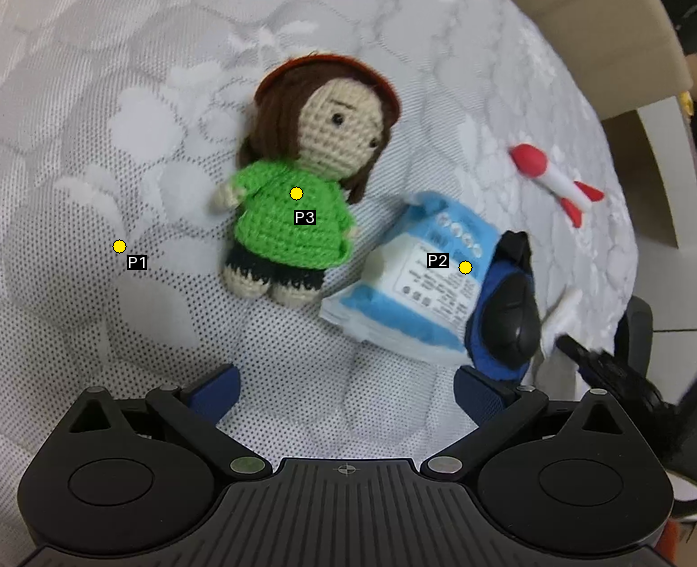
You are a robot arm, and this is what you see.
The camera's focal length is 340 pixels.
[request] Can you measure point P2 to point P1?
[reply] 0.181 meters
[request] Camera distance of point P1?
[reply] 0.133 meters
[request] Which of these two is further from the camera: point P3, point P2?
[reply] point P2
